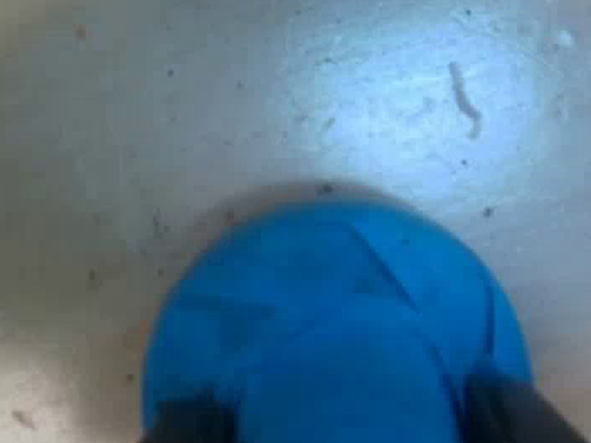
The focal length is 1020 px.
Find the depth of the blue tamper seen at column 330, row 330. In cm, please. 11.6
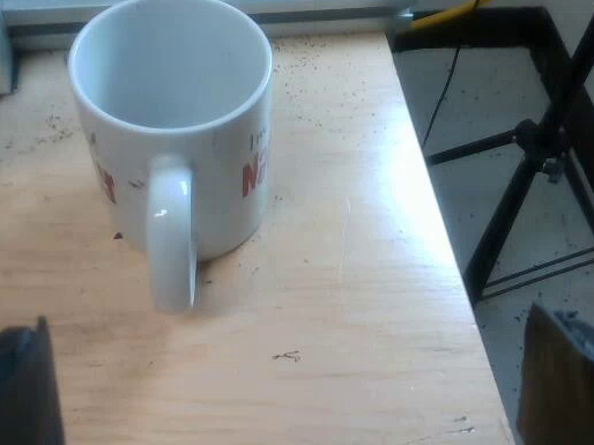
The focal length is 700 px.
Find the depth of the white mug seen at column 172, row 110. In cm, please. 35.8
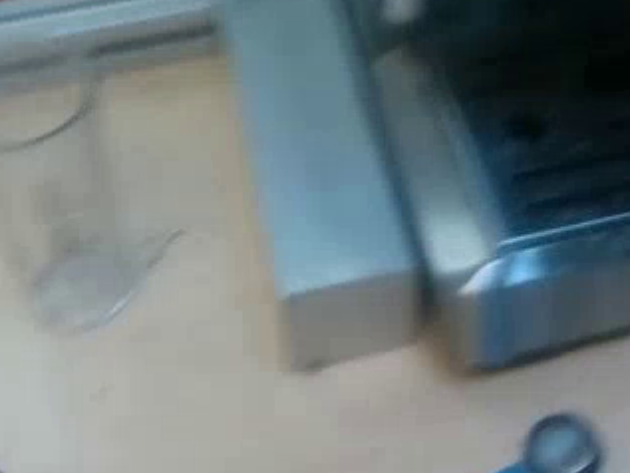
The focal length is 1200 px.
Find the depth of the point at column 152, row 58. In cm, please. 58.8
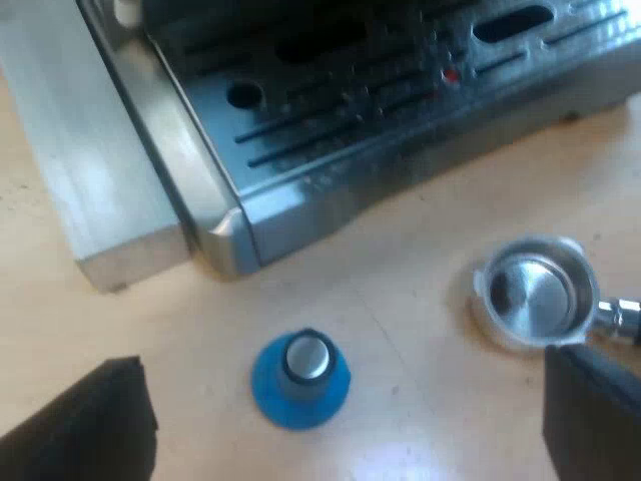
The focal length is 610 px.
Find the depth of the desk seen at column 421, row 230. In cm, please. 36.1
